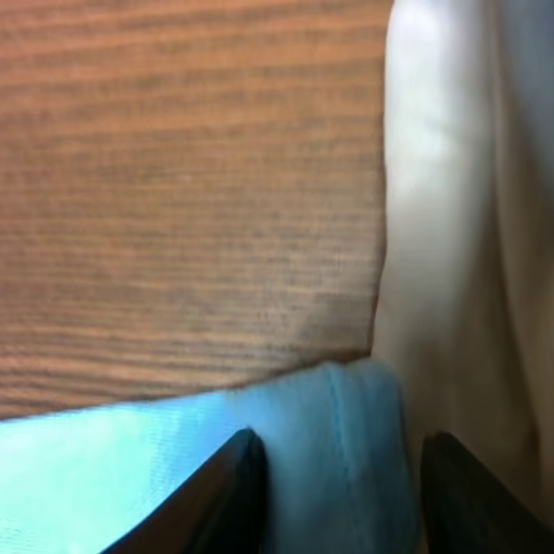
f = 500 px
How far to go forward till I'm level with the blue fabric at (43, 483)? 11 millimeters
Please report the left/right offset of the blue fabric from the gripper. left: 68 millimeters
